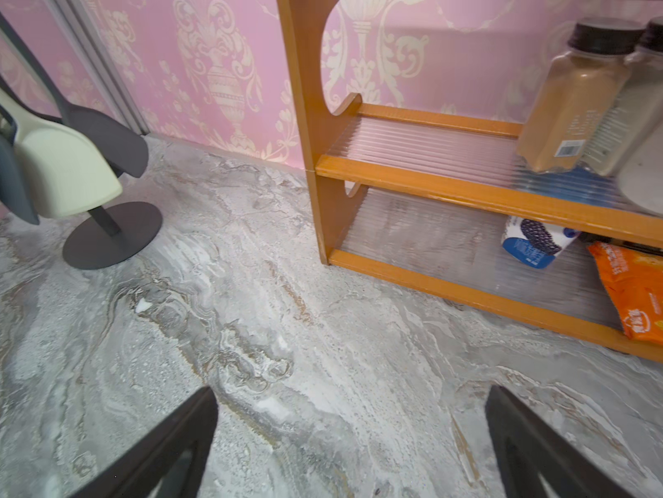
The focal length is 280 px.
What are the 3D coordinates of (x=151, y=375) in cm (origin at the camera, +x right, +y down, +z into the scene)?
(-19.8, 13.0, 32.5)

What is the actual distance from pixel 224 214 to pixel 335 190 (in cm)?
23.6

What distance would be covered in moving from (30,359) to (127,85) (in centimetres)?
57.5

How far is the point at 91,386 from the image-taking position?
0.323m

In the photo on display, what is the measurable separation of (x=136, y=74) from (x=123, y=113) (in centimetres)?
11.3

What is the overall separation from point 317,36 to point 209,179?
0.405m

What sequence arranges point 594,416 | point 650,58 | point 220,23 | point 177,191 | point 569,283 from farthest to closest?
point 177,191, point 220,23, point 569,283, point 594,416, point 650,58

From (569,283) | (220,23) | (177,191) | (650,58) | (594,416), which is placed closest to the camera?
(650,58)

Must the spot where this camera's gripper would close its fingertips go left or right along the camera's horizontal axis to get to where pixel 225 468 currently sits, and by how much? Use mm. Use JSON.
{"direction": "left", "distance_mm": 103}

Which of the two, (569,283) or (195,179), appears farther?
(195,179)

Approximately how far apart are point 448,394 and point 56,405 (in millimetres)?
411

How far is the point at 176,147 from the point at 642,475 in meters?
0.841

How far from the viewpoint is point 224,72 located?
51.5cm

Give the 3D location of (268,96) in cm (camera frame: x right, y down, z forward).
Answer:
(-11.1, -25.4, 50.4)

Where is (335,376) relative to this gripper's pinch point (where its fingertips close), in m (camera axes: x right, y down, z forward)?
(-0.001, 0.080, 0.210)

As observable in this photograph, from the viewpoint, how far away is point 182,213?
0.500m

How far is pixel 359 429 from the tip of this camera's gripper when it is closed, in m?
0.211

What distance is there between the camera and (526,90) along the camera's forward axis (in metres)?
0.325

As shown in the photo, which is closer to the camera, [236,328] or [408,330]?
[408,330]

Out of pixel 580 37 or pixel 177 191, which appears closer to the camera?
pixel 580 37

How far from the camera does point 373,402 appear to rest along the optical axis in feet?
0.937

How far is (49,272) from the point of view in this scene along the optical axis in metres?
0.436

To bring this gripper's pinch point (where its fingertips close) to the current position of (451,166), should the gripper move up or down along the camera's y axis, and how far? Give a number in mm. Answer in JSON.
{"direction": "up", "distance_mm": 126}

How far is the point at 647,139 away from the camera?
20.8 centimetres

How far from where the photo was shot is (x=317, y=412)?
0.286m

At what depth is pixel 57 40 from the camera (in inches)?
22.66

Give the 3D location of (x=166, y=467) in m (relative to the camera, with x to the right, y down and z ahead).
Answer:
(-0.043, 0.053, 0.077)
